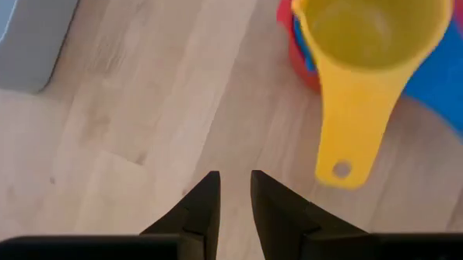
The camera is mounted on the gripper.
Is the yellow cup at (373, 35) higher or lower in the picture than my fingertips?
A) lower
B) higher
B)
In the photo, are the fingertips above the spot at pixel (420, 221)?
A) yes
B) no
A)
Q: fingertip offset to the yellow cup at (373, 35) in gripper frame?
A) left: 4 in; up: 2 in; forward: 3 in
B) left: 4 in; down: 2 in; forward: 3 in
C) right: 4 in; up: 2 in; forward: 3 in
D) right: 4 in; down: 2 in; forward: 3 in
C)
